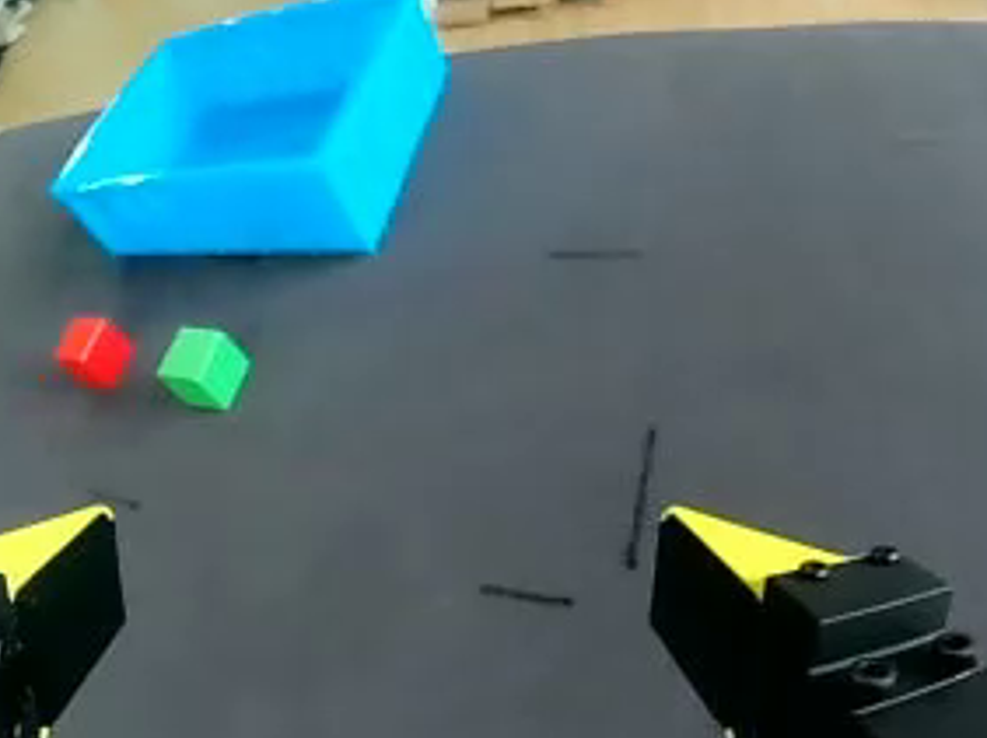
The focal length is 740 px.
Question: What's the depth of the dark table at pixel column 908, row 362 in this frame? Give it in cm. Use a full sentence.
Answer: Looking through the camera, the dark table is about 24.5 cm away.

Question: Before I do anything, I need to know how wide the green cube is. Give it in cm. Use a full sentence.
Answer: A grasp on the green cube requires a jaw opening of about 4.6 cm.

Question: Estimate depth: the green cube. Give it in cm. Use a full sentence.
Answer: Measured from the camera, the green cube is 35.8 cm away.

